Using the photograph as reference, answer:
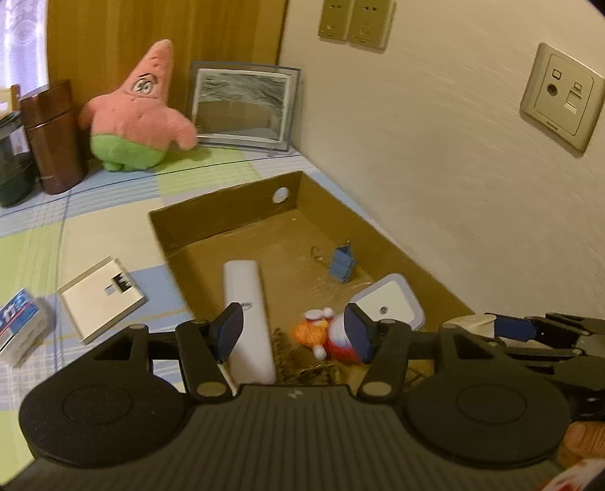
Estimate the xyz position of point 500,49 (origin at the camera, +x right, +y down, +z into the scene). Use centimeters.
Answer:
(21.6, -20.0, 18.3)

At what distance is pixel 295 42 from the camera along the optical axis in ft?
1.56

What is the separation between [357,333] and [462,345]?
47 mm

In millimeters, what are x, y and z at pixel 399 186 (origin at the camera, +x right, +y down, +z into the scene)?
(148, -76, 375)

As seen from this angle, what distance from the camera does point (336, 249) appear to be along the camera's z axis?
0.30 metres

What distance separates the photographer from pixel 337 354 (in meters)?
0.23

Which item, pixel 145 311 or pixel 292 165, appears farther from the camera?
pixel 292 165

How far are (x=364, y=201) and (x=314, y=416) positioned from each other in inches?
16.47

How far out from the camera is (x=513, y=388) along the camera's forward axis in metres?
0.05

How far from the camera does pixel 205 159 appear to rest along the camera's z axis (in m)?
0.49

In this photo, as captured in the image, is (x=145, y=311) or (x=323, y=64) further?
(x=323, y=64)

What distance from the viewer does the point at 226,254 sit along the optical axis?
0.33 m

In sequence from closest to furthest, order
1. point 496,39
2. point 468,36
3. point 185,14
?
point 496,39 → point 468,36 → point 185,14

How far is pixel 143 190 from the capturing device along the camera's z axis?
403 mm

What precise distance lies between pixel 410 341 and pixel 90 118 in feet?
1.82

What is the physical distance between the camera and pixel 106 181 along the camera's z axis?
40.9 centimetres

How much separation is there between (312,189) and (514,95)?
279 mm

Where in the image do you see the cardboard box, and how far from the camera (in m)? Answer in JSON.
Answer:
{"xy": [227, 215], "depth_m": 0.342}
